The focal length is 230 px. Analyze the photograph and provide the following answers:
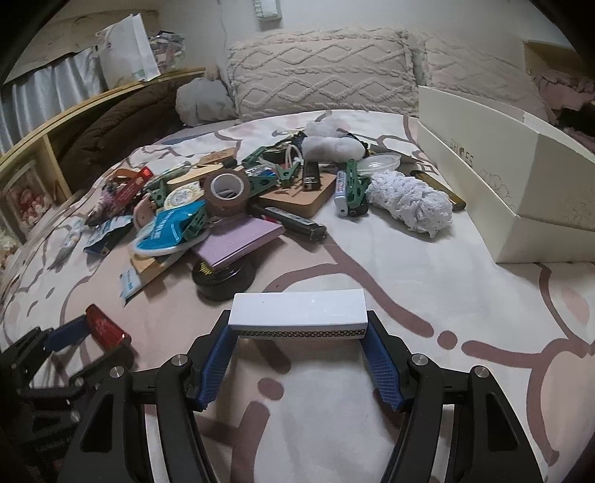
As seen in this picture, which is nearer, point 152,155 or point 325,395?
point 325,395

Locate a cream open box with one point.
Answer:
[521,178]

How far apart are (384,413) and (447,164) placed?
0.285 metres

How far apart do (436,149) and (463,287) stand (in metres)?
0.231

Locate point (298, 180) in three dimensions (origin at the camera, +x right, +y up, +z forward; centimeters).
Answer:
(-0.1, 8.2, 24.2)

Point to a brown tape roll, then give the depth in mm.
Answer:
(227,193), 193 mm

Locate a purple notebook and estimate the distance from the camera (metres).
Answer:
(238,242), 0.170 metres

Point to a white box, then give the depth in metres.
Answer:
[298, 310], 0.101 metres

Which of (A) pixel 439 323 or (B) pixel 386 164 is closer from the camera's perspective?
(A) pixel 439 323

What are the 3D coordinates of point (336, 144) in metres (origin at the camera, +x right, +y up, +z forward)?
(0.040, 0.121, 0.227)

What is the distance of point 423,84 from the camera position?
555 millimetres

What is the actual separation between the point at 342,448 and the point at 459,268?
145 mm

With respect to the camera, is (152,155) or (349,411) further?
(152,155)

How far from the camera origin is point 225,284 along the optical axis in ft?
0.493

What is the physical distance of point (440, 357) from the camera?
0.328 feet

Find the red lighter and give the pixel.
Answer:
(106, 327)

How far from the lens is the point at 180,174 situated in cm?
30.0

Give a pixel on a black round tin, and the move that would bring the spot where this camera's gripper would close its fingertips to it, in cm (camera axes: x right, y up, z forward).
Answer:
(223, 277), offset (-5.3, 2.2, 2.2)

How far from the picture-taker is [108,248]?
22.5 cm

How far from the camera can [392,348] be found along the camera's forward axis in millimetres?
81

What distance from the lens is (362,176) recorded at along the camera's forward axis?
21.0 centimetres

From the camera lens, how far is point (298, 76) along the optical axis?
0.593 metres

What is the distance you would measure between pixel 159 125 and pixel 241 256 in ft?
3.023
